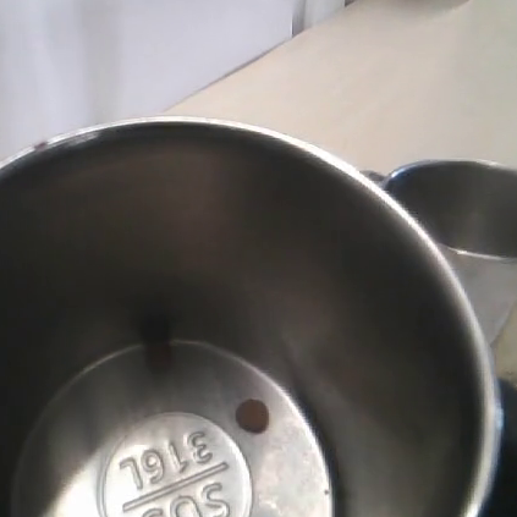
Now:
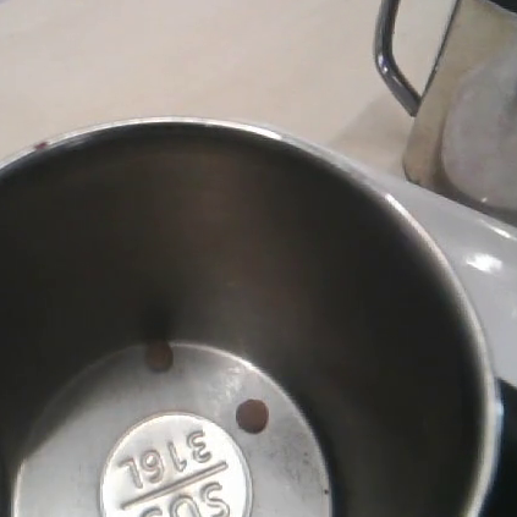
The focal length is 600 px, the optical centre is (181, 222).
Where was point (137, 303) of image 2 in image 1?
moved
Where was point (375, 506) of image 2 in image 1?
on the gripper
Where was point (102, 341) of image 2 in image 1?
on the gripper
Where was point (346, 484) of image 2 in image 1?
on the gripper
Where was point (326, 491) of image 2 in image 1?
on the gripper
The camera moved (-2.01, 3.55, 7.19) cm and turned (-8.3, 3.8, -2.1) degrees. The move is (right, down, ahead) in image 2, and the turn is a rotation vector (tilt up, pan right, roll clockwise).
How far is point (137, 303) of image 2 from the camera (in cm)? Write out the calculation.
In image 1: it moved, so can't triangulate
Depth: about 10.2 cm
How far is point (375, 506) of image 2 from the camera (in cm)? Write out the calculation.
In image 1: it moves with the camera, so can't triangulate
Depth: about 5.6 cm
